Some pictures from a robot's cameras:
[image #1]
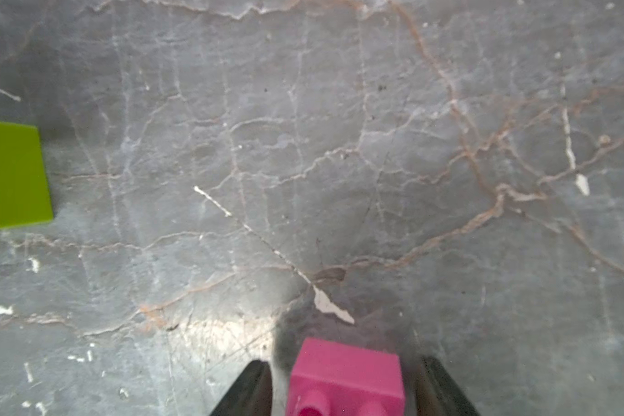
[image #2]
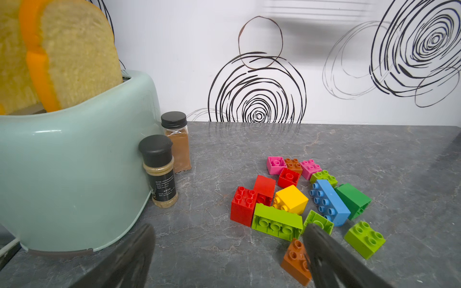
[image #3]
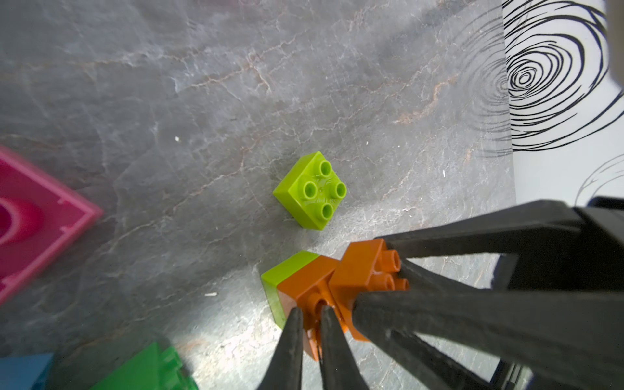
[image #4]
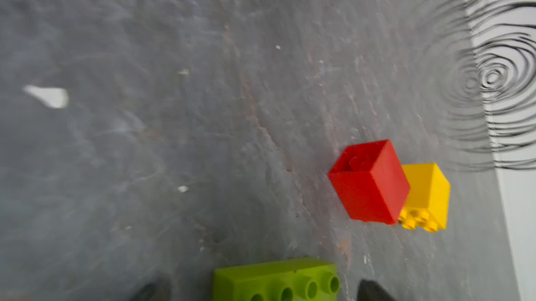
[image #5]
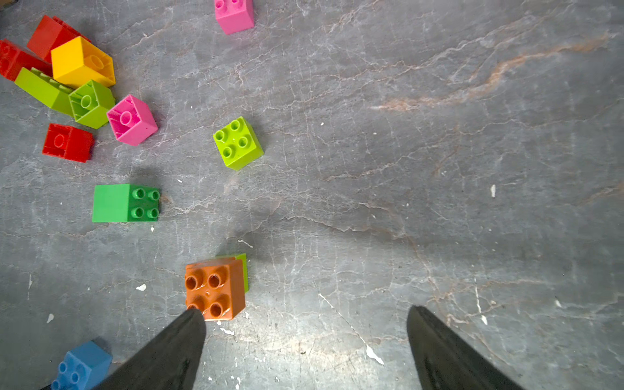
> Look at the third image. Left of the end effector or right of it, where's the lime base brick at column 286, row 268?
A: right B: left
B
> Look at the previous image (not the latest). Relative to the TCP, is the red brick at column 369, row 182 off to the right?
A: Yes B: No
A
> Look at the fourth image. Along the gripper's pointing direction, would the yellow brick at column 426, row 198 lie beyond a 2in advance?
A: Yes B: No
A
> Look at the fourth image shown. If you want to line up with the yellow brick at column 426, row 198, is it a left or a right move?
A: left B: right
B
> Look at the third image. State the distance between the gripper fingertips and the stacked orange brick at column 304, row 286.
0.5in
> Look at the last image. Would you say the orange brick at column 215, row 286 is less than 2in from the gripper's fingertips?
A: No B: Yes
A
